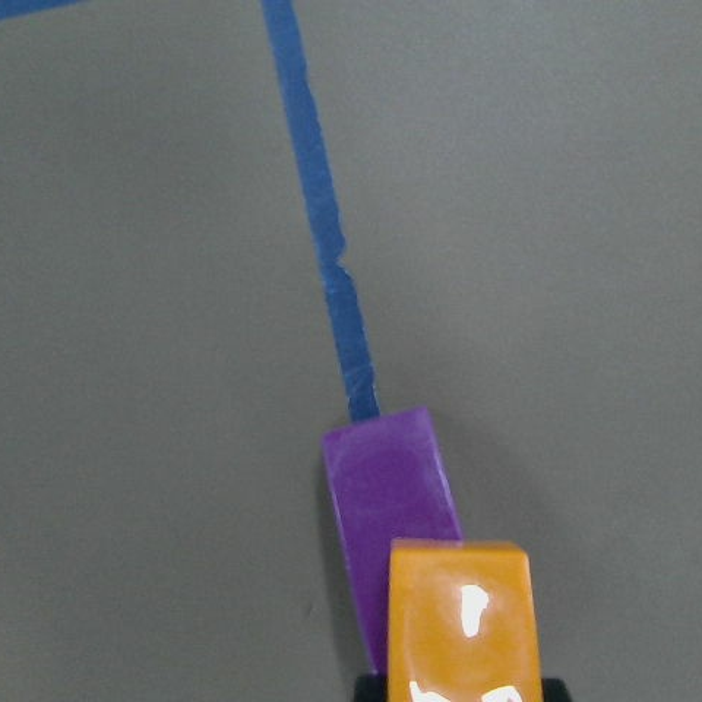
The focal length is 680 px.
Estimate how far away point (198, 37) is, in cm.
21.3
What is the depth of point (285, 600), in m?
0.203
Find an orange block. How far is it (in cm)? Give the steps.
Location: (464, 628)
Edge pixels: (389, 620), (534, 620)
Apparent size = 534 − 389 = 145 px
True size ≈ 3.2 cm
Distance = focal length × true size ÷ apparent size = 680 × 3.2 ÷ 145 = 15.0 cm
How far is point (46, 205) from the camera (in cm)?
20.9
